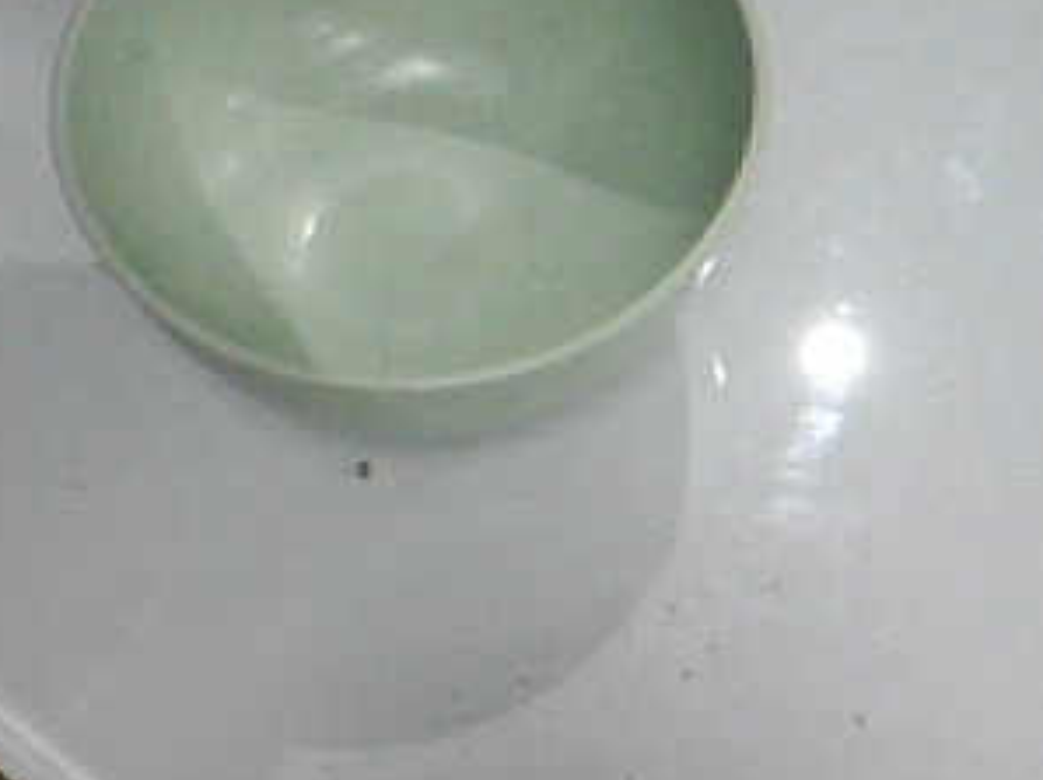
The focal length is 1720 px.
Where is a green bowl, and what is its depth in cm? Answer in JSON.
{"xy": [407, 103], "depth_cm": 38.4}
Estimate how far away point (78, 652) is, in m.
0.347
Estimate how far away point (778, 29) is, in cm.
40.4
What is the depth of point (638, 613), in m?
0.347
